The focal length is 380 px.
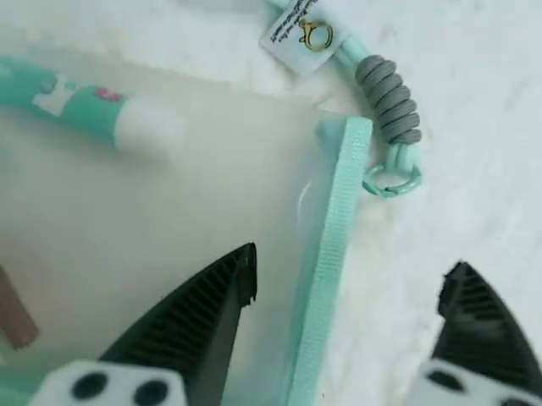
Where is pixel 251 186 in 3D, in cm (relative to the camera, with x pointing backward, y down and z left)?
(-16.4, -0.7, 1.2)

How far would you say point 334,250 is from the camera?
16.0cm

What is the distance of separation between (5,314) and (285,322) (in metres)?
0.10

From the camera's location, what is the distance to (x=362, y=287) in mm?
163

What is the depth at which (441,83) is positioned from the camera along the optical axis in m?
0.19

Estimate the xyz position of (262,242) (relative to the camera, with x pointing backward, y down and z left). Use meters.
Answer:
(-0.160, 0.016, 0.007)

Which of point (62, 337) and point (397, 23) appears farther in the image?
point (397, 23)

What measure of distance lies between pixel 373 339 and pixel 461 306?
2.63 inches

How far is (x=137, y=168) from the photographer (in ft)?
0.52

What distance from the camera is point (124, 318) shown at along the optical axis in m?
0.15

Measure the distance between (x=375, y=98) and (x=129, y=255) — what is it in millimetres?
126

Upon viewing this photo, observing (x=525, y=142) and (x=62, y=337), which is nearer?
(x=62, y=337)

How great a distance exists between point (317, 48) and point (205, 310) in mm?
134

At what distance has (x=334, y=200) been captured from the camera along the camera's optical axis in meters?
0.16

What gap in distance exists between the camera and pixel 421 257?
0.557 ft

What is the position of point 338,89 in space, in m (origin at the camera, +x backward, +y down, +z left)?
(-0.179, -0.054, -0.027)

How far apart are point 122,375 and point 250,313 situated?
0.08 metres

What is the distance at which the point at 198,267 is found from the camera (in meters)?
0.15

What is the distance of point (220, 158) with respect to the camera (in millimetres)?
164

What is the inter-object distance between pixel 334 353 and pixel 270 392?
0.096 feet
